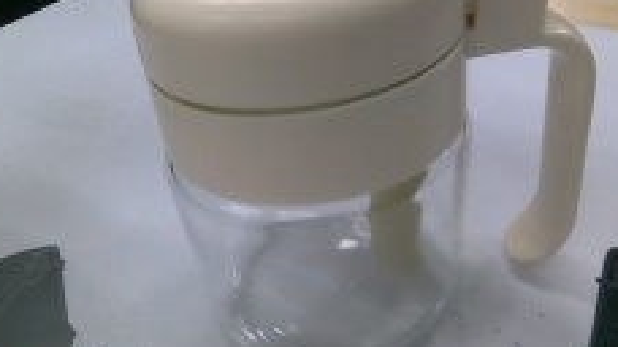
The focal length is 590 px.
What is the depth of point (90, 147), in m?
0.306
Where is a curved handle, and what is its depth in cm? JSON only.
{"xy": [543, 226], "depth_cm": 18.5}
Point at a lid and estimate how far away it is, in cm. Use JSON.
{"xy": [296, 14], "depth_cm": 10.7}
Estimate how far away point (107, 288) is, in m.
0.223
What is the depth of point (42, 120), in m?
0.337
